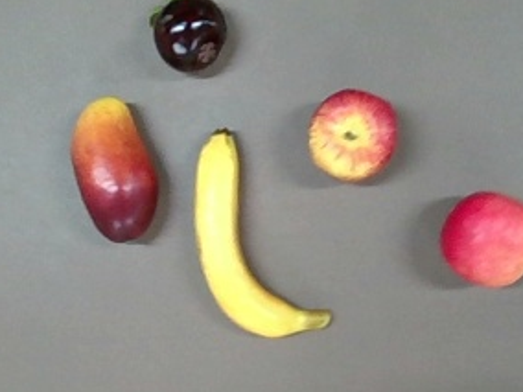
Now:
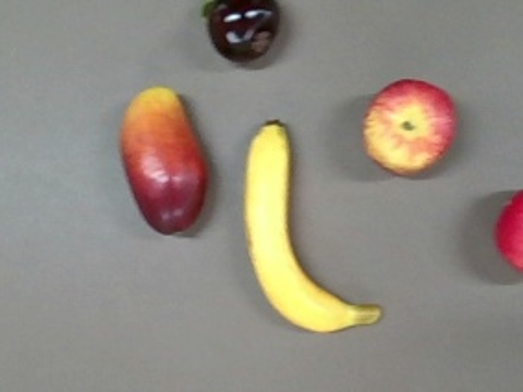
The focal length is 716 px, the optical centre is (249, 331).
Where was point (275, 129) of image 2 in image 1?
[223, 139]
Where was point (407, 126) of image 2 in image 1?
[349, 136]
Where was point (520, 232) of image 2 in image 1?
[462, 240]
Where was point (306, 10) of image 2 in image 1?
[255, 18]
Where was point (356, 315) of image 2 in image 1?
[306, 320]
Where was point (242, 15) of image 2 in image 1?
[187, 26]
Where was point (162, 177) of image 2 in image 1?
[112, 187]
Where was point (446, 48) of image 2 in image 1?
[392, 56]
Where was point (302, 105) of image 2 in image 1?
[252, 113]
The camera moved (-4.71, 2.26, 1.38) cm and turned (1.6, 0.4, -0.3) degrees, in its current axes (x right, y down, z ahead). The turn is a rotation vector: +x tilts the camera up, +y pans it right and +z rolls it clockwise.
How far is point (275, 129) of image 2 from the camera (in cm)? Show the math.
Match in image 1: (223, 139)
Lens distortion: small
Without the rotation = (223, 139) rotated by (-1.6, -0.4, 0.3) degrees = (219, 160)
Shift in x = 219 - 275 = -56 px
Pixels from centre = 219 - 249 = -30 px
Depth = (focal length × move right - pixels from centre × move ahead) / shift = (716 × (-4.71) - (-30) × 1.38) / (-56) = (-3372.36 - (-41.4)) / (-56) = -3330.96 / (-56) = 59.5 cm
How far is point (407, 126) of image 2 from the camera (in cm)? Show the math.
Match in image 1: (349, 136)
Lens distortion: small
Without the rotation = (349, 136) rotated by (-1.6, -0.4, 0.3) degrees = (344, 158)
Shift in x = 344 - 407 = -63 px
Pixels from centre = 344 - 249 = 95 px
Depth = (focal length × move right - pixels from centre × move ahead) / shift = (716 × (-4.71) - 95 × 1.38) / (-63) = (-3372.36 - 131.1) / (-63) = -3503.46 / (-63) = 55.6 cm
